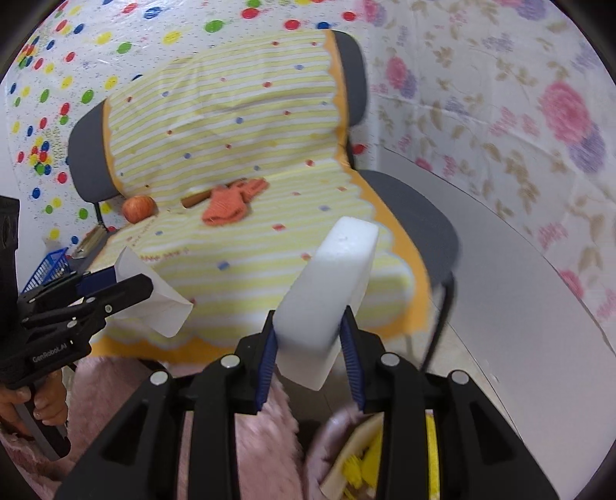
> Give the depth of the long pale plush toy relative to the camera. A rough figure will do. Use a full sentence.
No long pale plush toy in view, so I can't say.
> How far from the camera would you say the red apple is? A rough figure will do. Use a full sentence.
The z-distance from the camera to the red apple is 447 mm.
> What's the camera depth reading for the brown stick? A rough figure will do. Use a full sentence.
The photo places the brown stick at a depth of 456 mm.
